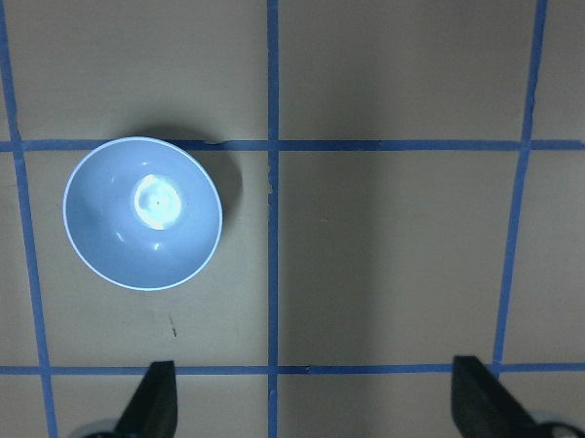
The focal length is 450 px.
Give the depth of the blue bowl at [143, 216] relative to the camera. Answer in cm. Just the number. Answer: 43.9
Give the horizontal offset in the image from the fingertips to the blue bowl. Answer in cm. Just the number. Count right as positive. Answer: -14.3
